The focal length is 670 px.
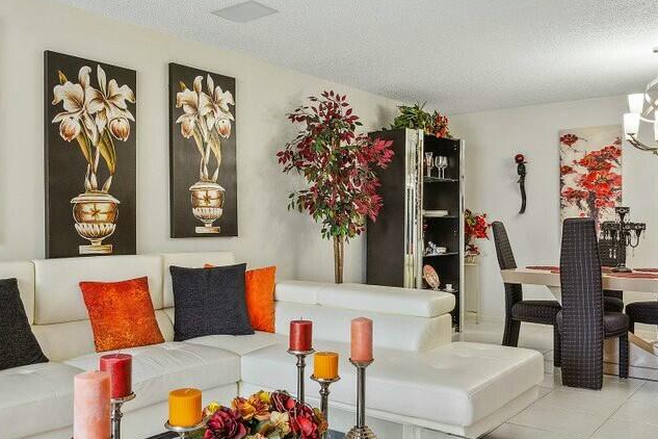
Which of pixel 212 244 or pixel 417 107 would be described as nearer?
pixel 212 244

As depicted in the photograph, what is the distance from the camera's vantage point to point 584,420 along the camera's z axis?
364cm

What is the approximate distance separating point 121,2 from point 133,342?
6.20 feet

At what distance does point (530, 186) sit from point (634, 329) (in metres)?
1.72

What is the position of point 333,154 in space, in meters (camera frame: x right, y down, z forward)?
(0.03, -0.50, 5.11)

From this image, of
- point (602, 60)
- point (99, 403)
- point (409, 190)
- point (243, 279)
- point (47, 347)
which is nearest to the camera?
point (99, 403)

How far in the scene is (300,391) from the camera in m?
2.44

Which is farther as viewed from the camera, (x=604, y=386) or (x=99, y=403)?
(x=604, y=386)

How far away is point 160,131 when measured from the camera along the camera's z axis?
14.2 ft

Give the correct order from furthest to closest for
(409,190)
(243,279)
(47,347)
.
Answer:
1. (409,190)
2. (243,279)
3. (47,347)

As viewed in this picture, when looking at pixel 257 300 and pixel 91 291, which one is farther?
pixel 257 300

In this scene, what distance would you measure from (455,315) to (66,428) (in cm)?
446

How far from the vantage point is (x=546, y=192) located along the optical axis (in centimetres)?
684

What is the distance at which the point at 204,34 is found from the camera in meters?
4.40

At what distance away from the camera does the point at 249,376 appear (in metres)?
3.55

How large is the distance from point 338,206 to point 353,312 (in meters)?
1.33

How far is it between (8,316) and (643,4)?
3.68 metres

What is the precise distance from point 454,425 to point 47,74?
281 cm

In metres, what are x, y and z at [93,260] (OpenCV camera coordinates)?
(-1.29, 0.22, 3.69)

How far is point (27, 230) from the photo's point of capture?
3.65 m

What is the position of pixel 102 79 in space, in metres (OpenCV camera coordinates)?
(-1.35, -0.83, 3.97)

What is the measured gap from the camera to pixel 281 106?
5329 mm

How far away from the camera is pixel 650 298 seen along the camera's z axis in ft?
20.5
